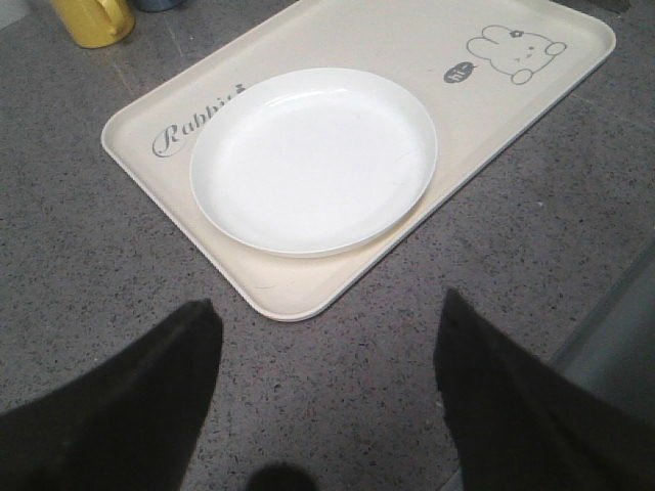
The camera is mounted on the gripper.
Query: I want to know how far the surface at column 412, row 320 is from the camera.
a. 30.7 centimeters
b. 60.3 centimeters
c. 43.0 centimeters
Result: a
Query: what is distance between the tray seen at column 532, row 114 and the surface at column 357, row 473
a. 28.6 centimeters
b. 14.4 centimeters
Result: a
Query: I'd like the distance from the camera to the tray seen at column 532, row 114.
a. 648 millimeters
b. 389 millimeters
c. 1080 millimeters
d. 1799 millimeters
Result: b
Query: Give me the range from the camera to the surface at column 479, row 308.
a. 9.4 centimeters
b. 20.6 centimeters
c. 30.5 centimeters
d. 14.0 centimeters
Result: c
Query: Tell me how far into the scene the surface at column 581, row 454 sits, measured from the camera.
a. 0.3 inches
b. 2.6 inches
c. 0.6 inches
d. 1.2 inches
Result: b
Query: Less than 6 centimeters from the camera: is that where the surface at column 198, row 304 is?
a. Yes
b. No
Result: b
